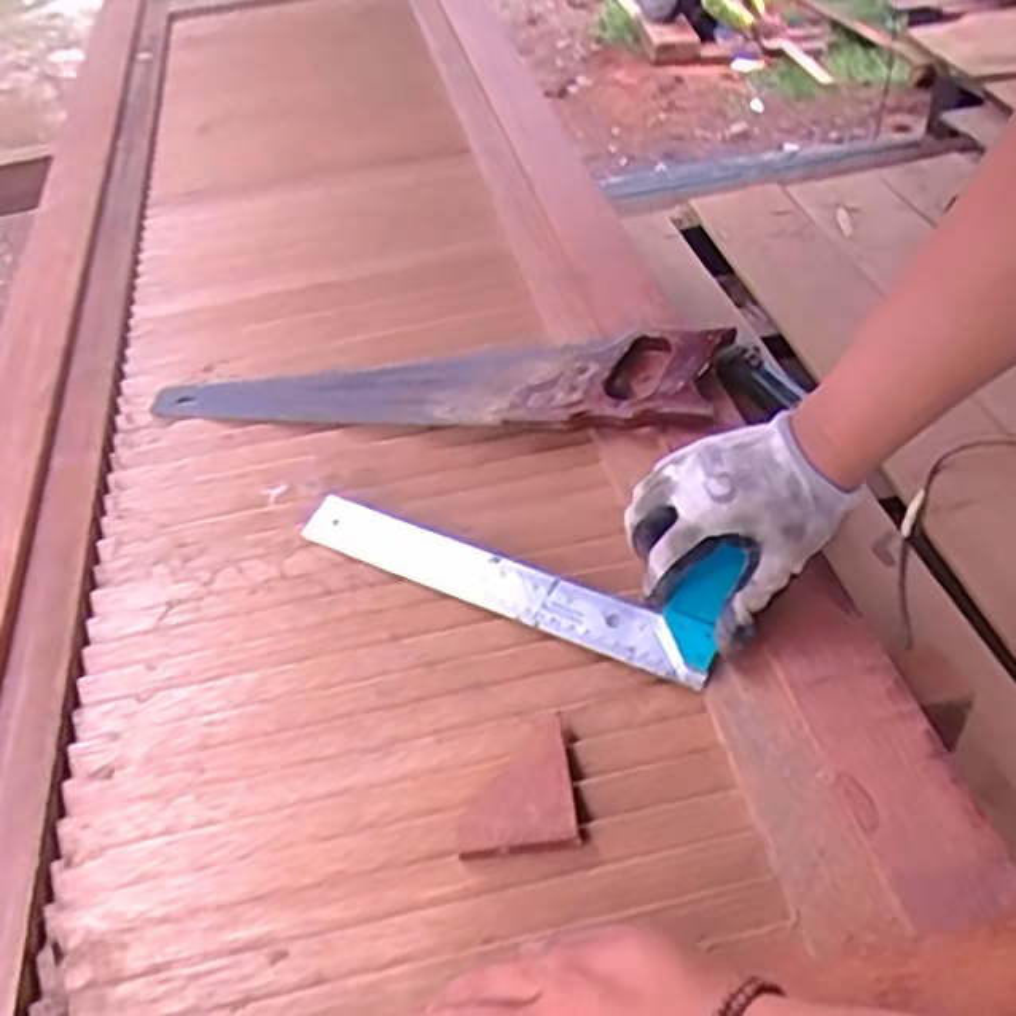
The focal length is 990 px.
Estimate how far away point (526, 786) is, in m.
0.549
